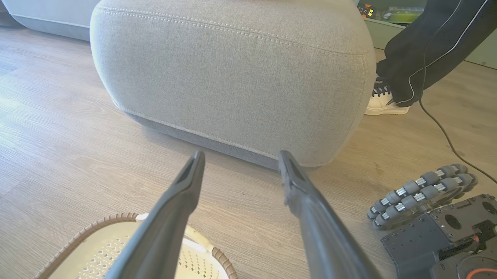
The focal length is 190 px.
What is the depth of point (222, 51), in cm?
29.6
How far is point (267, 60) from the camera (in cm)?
28.4
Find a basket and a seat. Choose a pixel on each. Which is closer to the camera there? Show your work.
Basket: at (101, 222), depth ~ 24.5 cm
Seat: at (233, 77), depth ~ 31.0 cm
Comparison: 24.5 < 31.0
Answer: basket
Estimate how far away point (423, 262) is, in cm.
29.0
